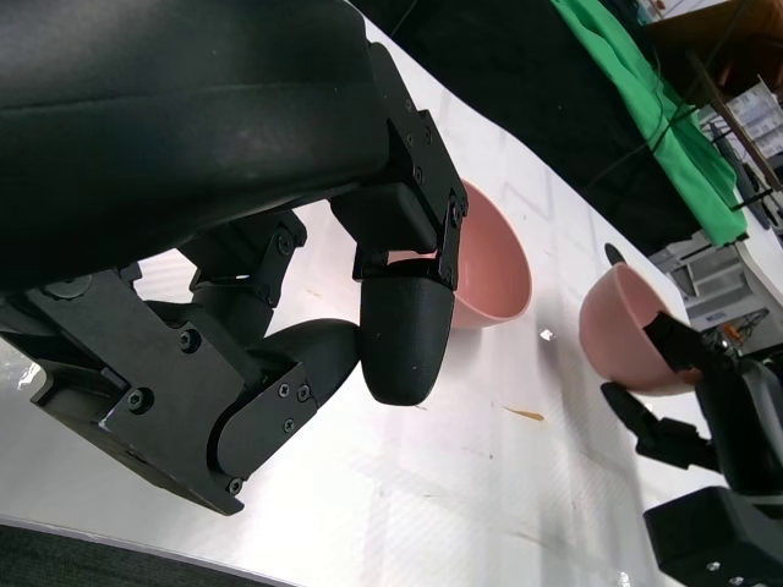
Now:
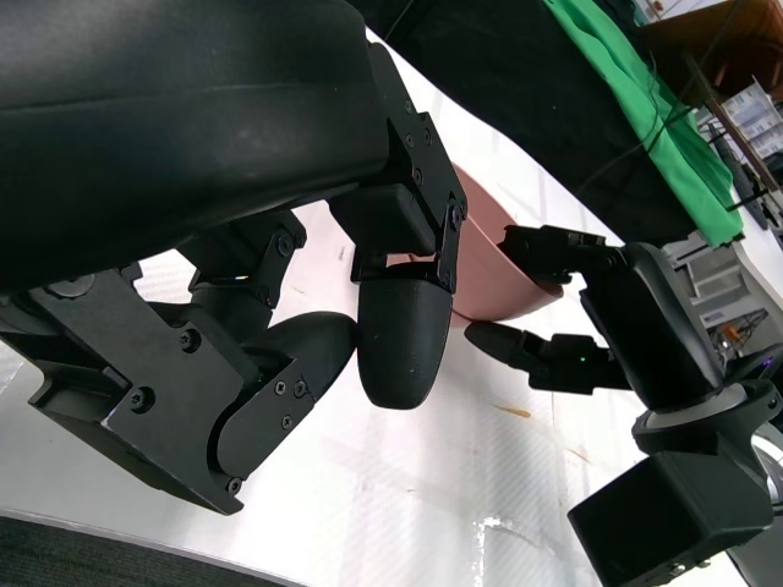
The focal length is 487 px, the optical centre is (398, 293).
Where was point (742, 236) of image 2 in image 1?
[745, 236]
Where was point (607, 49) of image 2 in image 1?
[612, 48]
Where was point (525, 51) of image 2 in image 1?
[531, 50]
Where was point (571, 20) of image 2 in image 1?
[577, 18]
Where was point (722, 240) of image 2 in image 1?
[726, 240]
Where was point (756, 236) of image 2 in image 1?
[759, 236]
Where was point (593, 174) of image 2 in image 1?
[599, 174]
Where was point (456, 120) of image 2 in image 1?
[464, 119]
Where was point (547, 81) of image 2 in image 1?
[552, 80]
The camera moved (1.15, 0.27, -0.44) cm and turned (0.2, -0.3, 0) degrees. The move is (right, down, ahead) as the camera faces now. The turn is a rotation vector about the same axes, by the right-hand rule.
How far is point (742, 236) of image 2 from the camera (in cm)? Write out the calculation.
In image 1: (745, 236)
Lens distortion: small
Corrected for the turn = (745, 236) rotated by (-0.2, 0.3, 0) degrees = (749, 238)
Shift in x = 749 - 742 = 7 px, too small to triangulate
Estimated depth: about 102.1 cm
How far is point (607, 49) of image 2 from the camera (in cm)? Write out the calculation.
In image 1: (612, 48)
Lens distortion: small
Corrected for the turn = (612, 48) rotated by (-0.2, 0.3, 0) degrees = (615, 50)
Shift in x = 615 - 607 = 8 px, too small to triangulate
Estimated depth: about 82.1 cm
